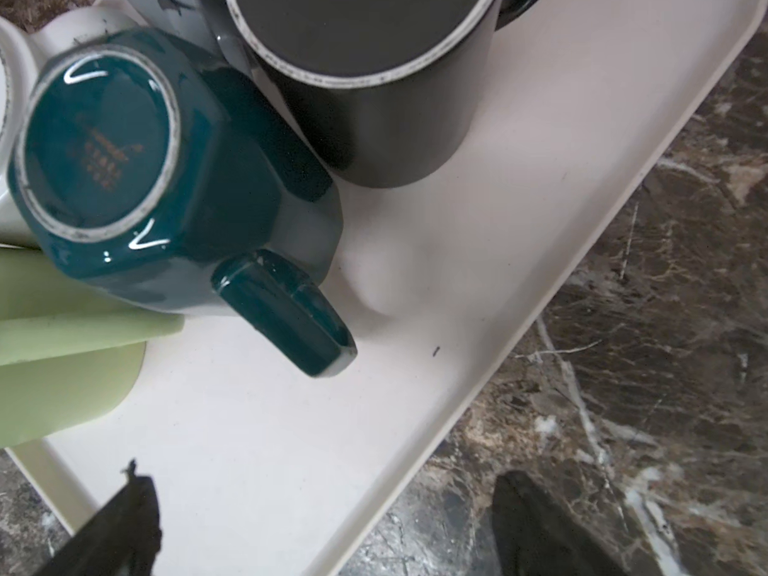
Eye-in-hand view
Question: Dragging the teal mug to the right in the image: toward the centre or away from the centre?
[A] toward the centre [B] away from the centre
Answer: A

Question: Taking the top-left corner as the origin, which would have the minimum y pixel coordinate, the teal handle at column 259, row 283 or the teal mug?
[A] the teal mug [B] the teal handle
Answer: A

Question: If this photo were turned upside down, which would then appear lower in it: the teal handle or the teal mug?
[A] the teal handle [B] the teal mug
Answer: B

